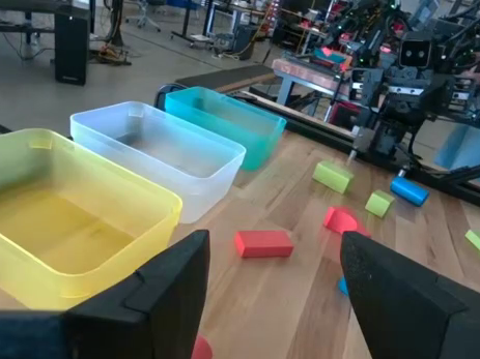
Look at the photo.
The yellow tray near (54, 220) lies ahead of the gripper tips, along the gripper axis, by 0.193 m.
Lining my fingers up with the yellow tray takes a sideways move of 0.199 m left.
